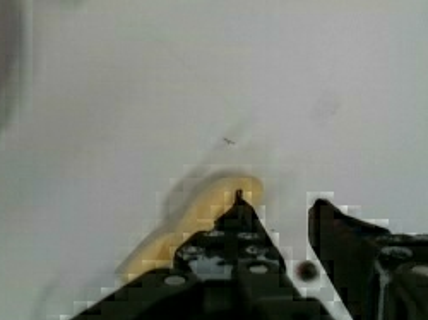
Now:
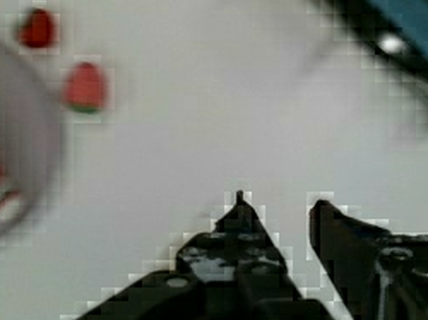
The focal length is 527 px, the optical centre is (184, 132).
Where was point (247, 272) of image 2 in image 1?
on the gripper
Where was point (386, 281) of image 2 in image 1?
on the gripper
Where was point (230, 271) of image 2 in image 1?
on the gripper
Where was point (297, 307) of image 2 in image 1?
on the gripper
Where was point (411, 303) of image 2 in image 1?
on the gripper
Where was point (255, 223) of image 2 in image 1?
on the gripper
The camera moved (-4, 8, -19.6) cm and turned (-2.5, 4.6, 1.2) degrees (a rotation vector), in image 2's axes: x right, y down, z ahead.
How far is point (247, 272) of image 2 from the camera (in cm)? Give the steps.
Same point in image 1: it moves with the camera, so can't triangulate
Depth ≈ 11.2 cm
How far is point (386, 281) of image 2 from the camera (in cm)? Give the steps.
Same point in image 1: it moves with the camera, so can't triangulate
Depth ≈ 12.5 cm
